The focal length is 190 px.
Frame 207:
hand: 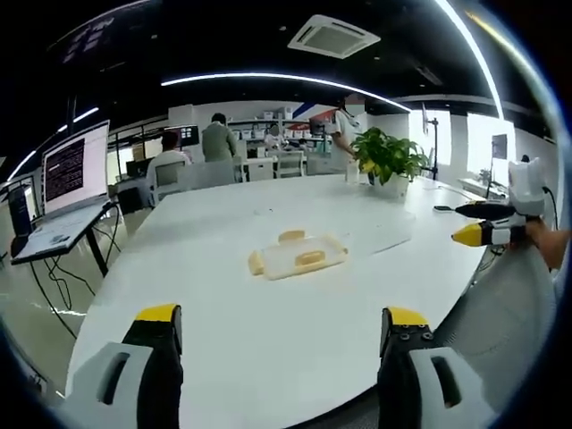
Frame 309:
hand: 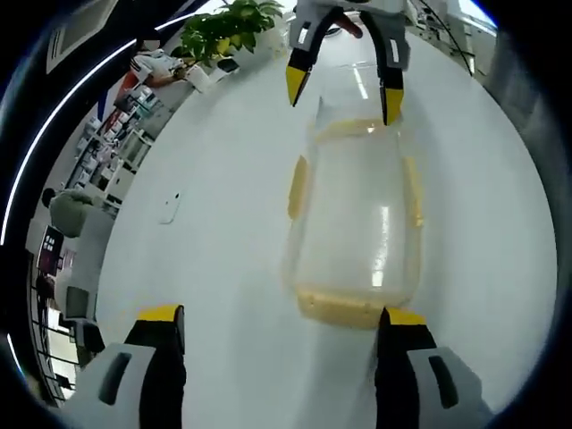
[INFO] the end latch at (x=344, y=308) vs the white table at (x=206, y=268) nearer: The end latch.
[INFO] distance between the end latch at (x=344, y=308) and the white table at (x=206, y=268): 16.3 cm.
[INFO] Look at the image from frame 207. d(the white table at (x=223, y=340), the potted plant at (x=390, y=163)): 86.9 cm.
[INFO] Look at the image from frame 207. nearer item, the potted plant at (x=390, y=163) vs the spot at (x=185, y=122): The potted plant at (x=390, y=163).
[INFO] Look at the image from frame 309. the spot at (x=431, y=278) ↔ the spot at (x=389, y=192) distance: 8.2 cm.
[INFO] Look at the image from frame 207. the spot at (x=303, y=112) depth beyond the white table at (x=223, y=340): 580.2 cm.
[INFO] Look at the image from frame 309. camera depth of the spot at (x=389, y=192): 14.7 cm.
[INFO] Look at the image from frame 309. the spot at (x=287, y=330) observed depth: 14.2 cm.
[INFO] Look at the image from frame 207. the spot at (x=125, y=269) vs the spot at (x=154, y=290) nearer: The spot at (x=154, y=290).
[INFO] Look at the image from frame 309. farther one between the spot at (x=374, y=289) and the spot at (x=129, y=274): The spot at (x=129, y=274).
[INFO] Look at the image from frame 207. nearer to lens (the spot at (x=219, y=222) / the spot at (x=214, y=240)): The spot at (x=214, y=240).
